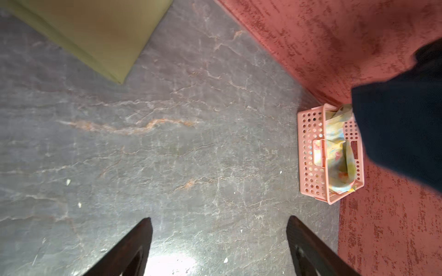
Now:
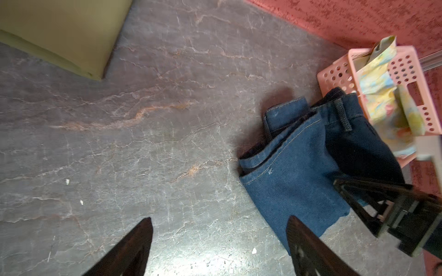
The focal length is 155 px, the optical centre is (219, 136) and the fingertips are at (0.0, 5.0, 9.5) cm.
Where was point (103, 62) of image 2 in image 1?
[129, 68]
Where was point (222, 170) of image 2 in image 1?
[213, 187]
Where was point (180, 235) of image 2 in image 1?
[168, 243]
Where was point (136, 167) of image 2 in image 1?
[139, 175]
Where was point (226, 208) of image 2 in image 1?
[210, 221]
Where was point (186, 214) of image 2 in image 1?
[176, 224]
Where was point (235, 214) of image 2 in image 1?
[216, 227]
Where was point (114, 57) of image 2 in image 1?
[136, 64]
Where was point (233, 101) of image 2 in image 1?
[231, 126]
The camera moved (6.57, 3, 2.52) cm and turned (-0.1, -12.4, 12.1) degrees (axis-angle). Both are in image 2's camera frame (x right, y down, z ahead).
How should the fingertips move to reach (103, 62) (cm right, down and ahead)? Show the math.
In image 1: (129, 68)
Lens distortion: small
Corrected for the turn = (129, 68) rotated by (0.1, 12.4, -12.1) degrees = (159, 90)
Shift in x = 159 - 103 = 56 px
Pixels from centre = 159 - 219 = -60 px
Depth = (focal length * move right - pixels from centre * move ahead) / shift = (155 * 6.57 - (-60) * 2.52) / 56 = (1018.35 - (-151.2)) / 56 = 1169.55 / 56 = 20.9 cm
Right of the camera: about -15.6 cm
Down from the camera: about -9.4 cm
Offset = (right, down, depth) - fingertips = (-15.6, -9.4, 20.9) - (0.0, 5.0, 9.5) = (-15.6, -14.4, 11.4) cm
If I closed now, would that point be between the fingertips? no
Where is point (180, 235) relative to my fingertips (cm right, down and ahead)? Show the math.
In image 1: (168, 243)
Lens distortion: small
Corrected for the turn = (168, 243) rotated by (0.1, 12.4, -12.1) degrees = (225, 244)
Shift in x = 225 - 180 = 45 px
Pixels from centre = 225 - 219 = 6 px
Depth = (focal length * move right - pixels from centre * move ahead) / shift = (155 * 6.57 - 6 * 2.52) / 45 = (1018.35 - 15.12) / 45 = 1003.23 / 45 = 22.3 cm
Right of the camera: about -5.6 cm
Down from the camera: about 13.3 cm
Offset = (right, down, depth) - fingertips = (-5.6, 13.3, 22.3) - (0.0, 5.0, 9.5) = (-5.6, 8.3, 12.8) cm
If I closed now, would that point be between the fingertips? no
